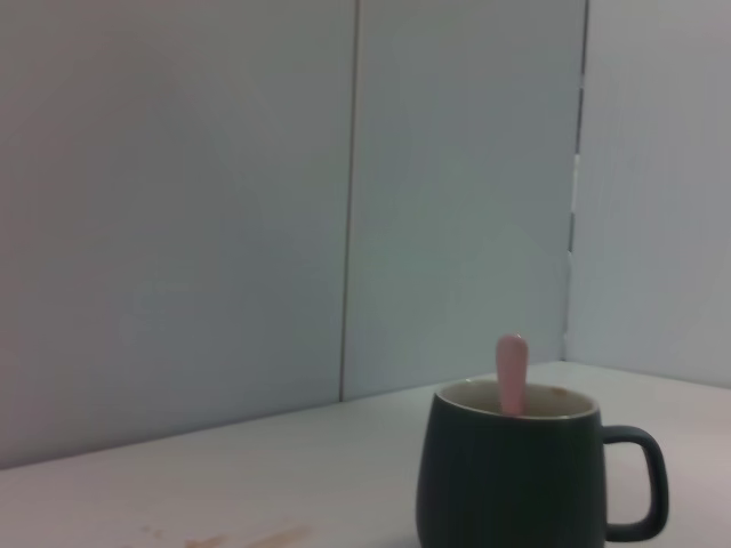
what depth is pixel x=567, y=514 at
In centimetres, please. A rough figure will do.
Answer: 31 cm
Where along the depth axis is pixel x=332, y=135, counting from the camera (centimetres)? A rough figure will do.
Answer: 63 cm
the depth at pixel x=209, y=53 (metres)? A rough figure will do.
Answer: 0.54 m
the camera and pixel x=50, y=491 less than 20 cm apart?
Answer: No
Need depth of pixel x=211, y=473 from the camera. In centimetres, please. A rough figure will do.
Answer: 48 cm
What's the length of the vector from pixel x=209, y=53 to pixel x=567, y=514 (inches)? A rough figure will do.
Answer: 16 in
